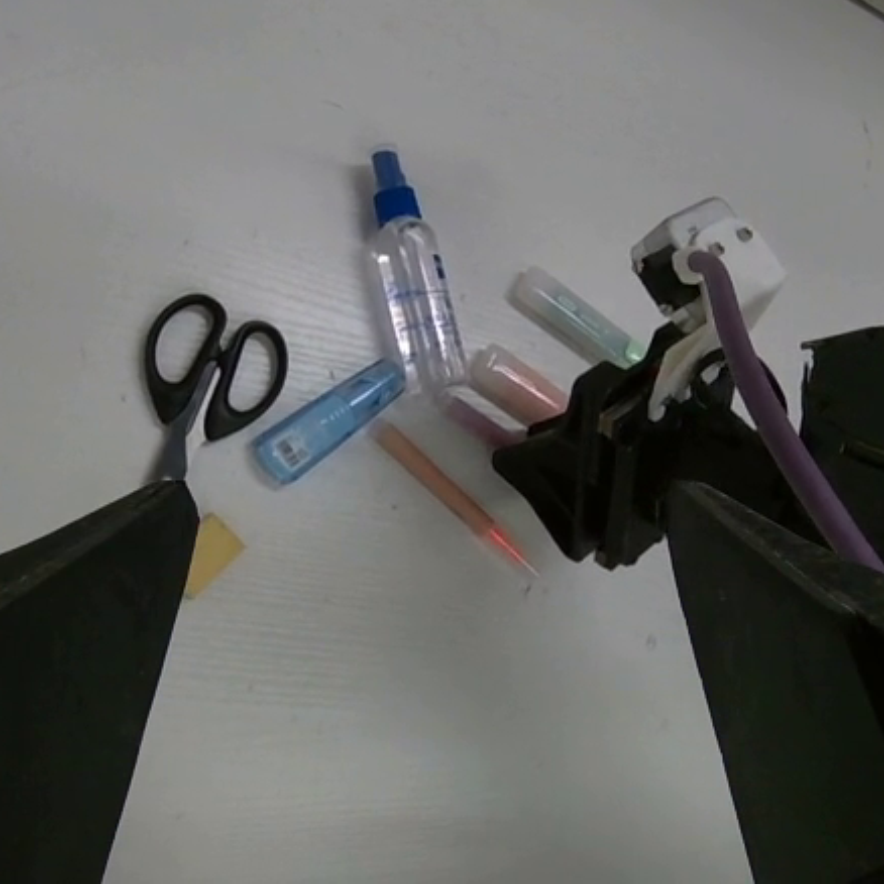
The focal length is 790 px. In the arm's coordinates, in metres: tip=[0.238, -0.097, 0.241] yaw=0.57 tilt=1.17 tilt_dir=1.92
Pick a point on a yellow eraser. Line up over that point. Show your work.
Yellow eraser: pixel (218, 545)
Going straight down, the gripper lands at: (217, 551)
Error right in the image ≈ 0.000 m
Error up in the image ≈ 0.002 m
Image right, in the arm's axes = (cos(yaw), sin(yaw)) = (cos(0.57), sin(0.57)) = (0.842, 0.540)
Image up, in the arm's axes = (-sin(yaw), cos(yaw)) = (-0.540, 0.842)
Move = error right × image right + error up × image up = 0.000 × (0.842, 0.540) + 0.002 × (-0.540, 0.842) = (-0.001, 0.002) m
Goal = tip + move = (0.238, -0.097) + (-0.001, 0.002) = (0.237, -0.095) m
Distance to move = √((-0.001)² + 0.002²) = 0.002 m
Lined up already (within 0.02 m)? 0.002 < 0.02, so yes
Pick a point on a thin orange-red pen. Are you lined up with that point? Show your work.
Thin orange-red pen: pixel (388, 438)
Going straight down, the gripper lands at: (217, 551)
Error right in the image ≈ 0.080 m
Error up in the image ≈ 0.057 m
Image right, in the arm's axes = (cos(yaw), sin(yaw)) = (cos(0.57), sin(0.57)) = (0.842, 0.540)
Image up, in the arm's axes = (-sin(yaw), cos(yaw)) = (-0.540, 0.842)
Move = error right × image right + error up × image up = 0.080 × (0.842, 0.540) + 0.057 × (-0.540, 0.842) = (0.037, 0.091) m
Goal = tip + move = (0.238, -0.097) + (0.037, 0.091) = (0.275, -0.006) m
Distance to move = √(0.037² + 0.091²) = 0.098 m
Lined up (within 0.02 m)? 0.098 ≥ 0.02, so no
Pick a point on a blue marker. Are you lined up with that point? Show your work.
Blue marker: pixel (299, 440)
Going straight down, the gripper lands at: (217, 551)
Error right in the image ≈ 0.034 m
Error up in the image ≈ 0.051 m
Image right, in the arm's axes = (cos(yaw), sin(yaw)) = (cos(0.57), sin(0.57)) = (0.842, 0.540)
Image up, in the arm's axes = (-sin(yaw), cos(yaw)) = (-0.540, 0.842)
Move = error right × image right + error up × image up = 0.034 × (0.842, 0.540) + 0.051 × (-0.540, 0.842) = (0.001, 0.061) m
Goal = tip + move = (0.238, -0.097) + (0.001, 0.061) = (0.239, -0.036) m
Distance to move = √(0.001² + 0.061²) = 0.061 m
Lined up (within 0.02 m)? 0.061 ≥ 0.02, so no
